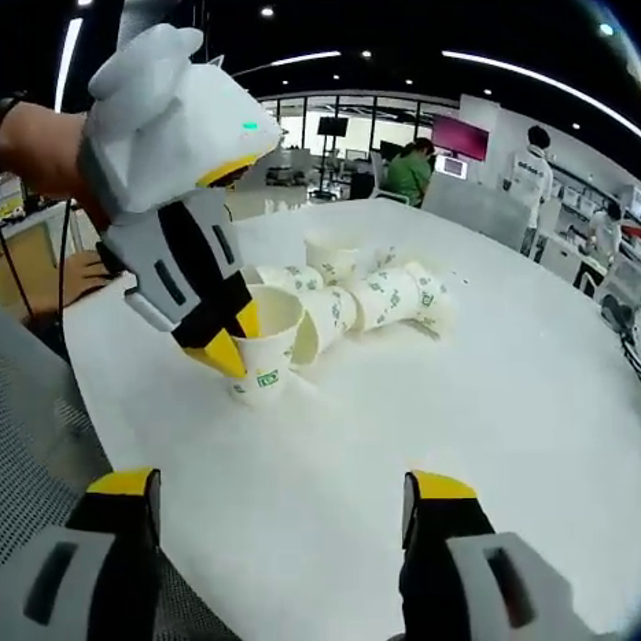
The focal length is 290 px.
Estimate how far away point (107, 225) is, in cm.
11.5
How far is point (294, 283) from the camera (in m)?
0.309
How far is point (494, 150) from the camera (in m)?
2.136
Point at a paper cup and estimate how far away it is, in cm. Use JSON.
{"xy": [335, 257], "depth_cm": 32.4}
